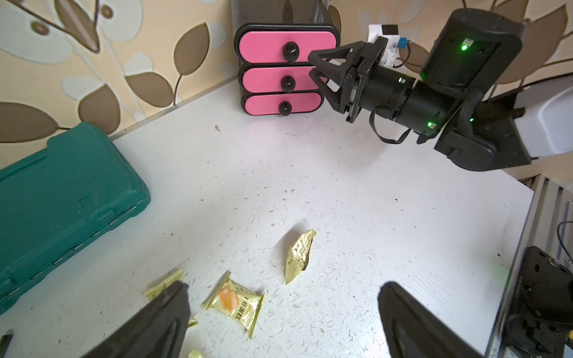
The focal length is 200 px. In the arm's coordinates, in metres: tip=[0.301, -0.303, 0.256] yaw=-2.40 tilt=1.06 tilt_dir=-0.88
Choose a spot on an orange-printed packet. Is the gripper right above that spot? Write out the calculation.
Orange-printed packet: at (234, 302)
Going straight down, the gripper lands at: (269, 310)
Gap right in the picture ~ -0.051 m
Gap up in the picture ~ 0.007 m
Picture right, in the arm's axes = (cos(yaw), sin(yaw)) = (cos(-2.40), sin(-2.40)) = (-0.737, -0.675)
Picture up, in the arm's axes = (-sin(yaw), cos(yaw)) = (0.675, -0.737)
Move = gap right * picture right + gap up * picture up = -0.051 * (-0.737, -0.675) + 0.007 * (0.675, -0.737) = (0.042, 0.029) m
New position = tip + move = (0.301, -0.303) + (0.042, 0.029) = (0.343, -0.274) m
Length of the move = sqrt(0.042**2 + 0.029**2) = 0.051 m
Lined up (within 0.02 m)? 0.051 >= 0.02, so no
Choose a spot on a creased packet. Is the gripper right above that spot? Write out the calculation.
Creased packet: at (299, 255)
Going straight down, the gripper lands at: (269, 310)
Gap right in the picture ~ 0.042 m
Gap up in the picture ~ 0.067 m
Picture right, in the arm's axes = (cos(yaw), sin(yaw)) = (cos(-2.40), sin(-2.40)) = (-0.737, -0.675)
Picture up, in the arm's axes = (-sin(yaw), cos(yaw)) = (0.675, -0.737)
Move = gap right * picture right + gap up * picture up = 0.042 * (-0.737, -0.675) + 0.067 * (0.675, -0.737) = (0.014, -0.078) m
New position = tip + move = (0.301, -0.303) + (0.014, -0.078) = (0.315, -0.381) m
Length of the move = sqrt(0.014**2 + (-0.078)**2) = 0.079 m
Lined up (within 0.02 m)? 0.079 >= 0.02, so no
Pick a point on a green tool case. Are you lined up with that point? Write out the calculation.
Green tool case: at (68, 198)
Going straight down, the gripper lands at: (269, 310)
Gap right in the picture ~ -0.301 m
Gap up in the picture ~ 0.127 m
Picture right, in the arm's axes = (cos(yaw), sin(yaw)) = (cos(-2.40), sin(-2.40)) = (-0.737, -0.675)
Picture up, in the arm's axes = (-sin(yaw), cos(yaw)) = (0.675, -0.737)
Move = gap right * picture right + gap up * picture up = -0.301 * (-0.737, -0.675) + 0.127 * (0.675, -0.737) = (0.308, 0.110) m
New position = tip + move = (0.301, -0.303) + (0.308, 0.110) = (0.609, -0.193) m
Length of the move = sqrt(0.308**2 + 0.110**2) = 0.327 m
Lined up (within 0.02 m)? 0.327 >= 0.02, so no
